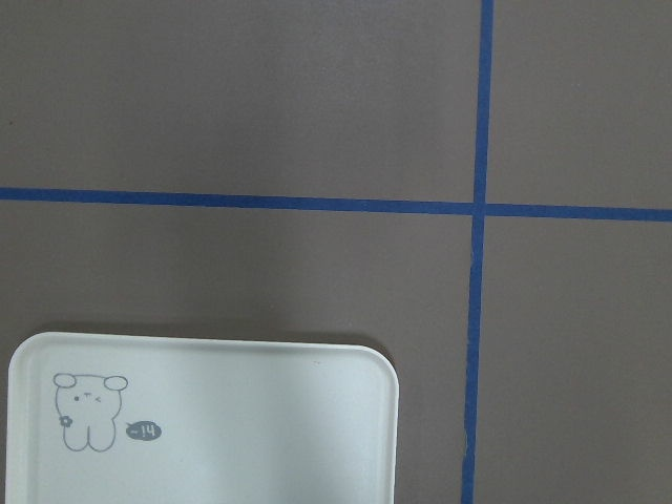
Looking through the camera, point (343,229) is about 39.8 cm away.
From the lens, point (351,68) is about 39.5 cm away.
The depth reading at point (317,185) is 39.7 cm.
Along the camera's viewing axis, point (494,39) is 39.6 cm out.
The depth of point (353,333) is 40.0 cm.
